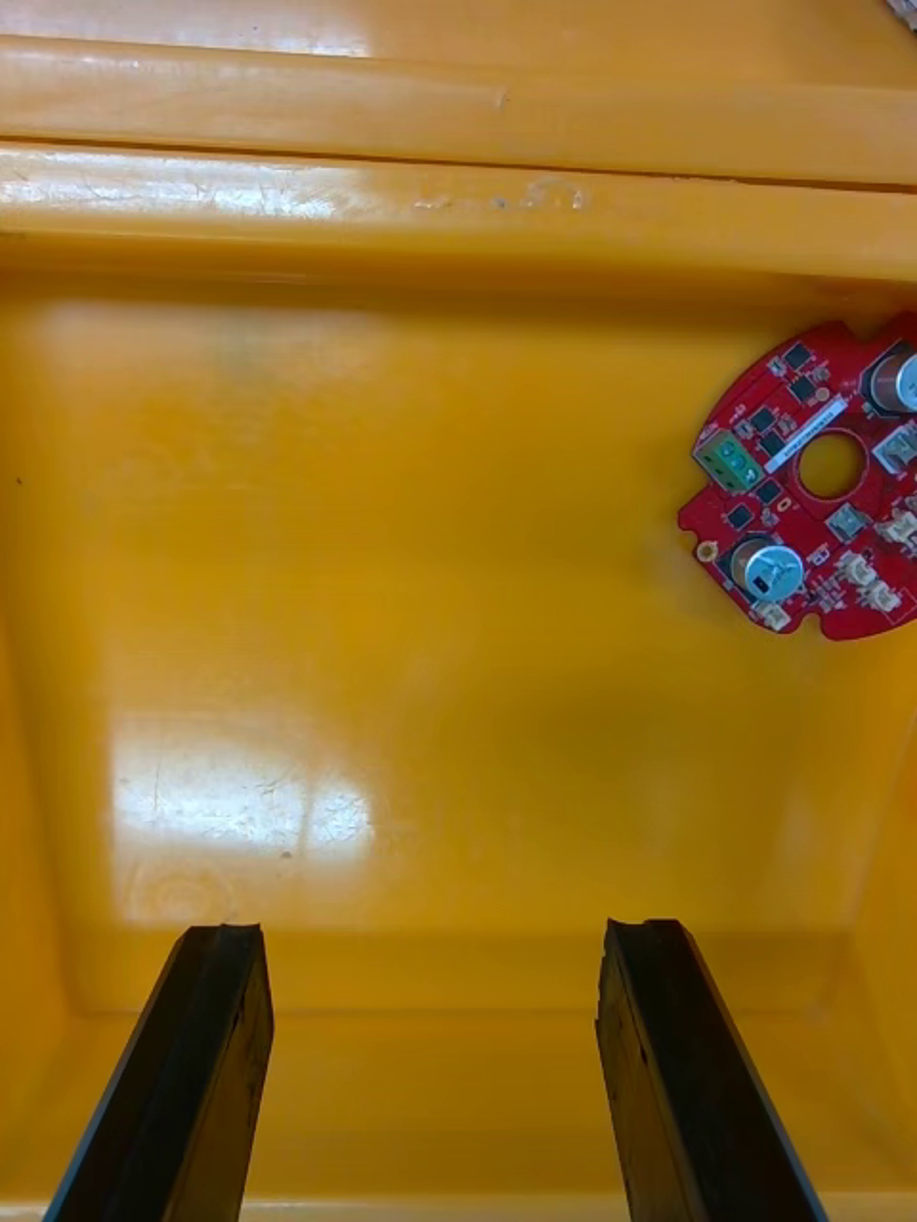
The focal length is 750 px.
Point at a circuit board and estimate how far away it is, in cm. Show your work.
Pixel: (755, 524)
Endpoints: (797, 337), (797, 627)
Size in the image = 627 - 337 = 290 px
Physical size ~ 8.4 cm
Depth = focal length * physical size / size in the image = 750 * 8.4 / 290 = 21.7 cm
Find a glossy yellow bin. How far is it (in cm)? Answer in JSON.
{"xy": [342, 537], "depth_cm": 22.6}
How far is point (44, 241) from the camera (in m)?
0.146
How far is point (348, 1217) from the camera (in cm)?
24.3
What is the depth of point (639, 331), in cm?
20.8
